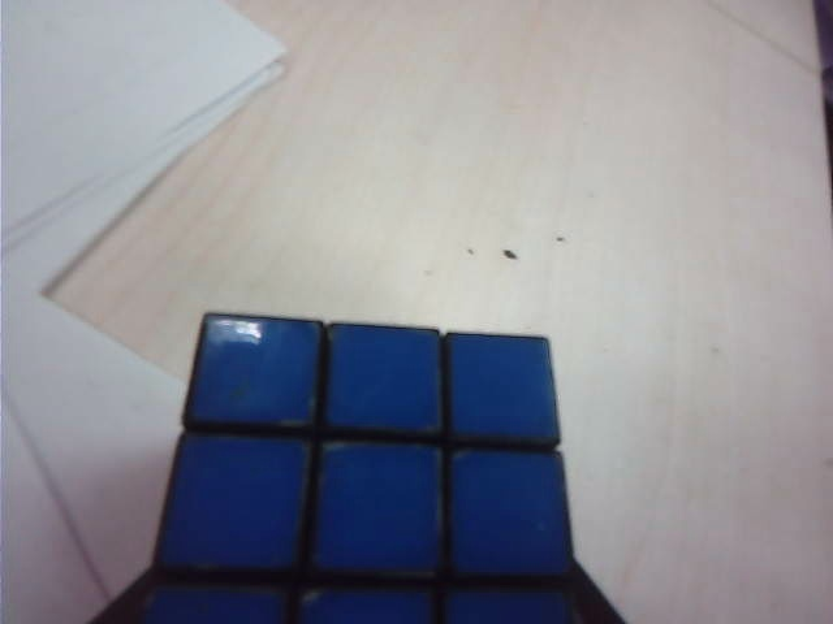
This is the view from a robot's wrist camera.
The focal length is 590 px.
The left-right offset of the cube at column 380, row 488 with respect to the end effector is 3 millimetres right.
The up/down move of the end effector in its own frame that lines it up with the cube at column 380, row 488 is 19 millimetres up.
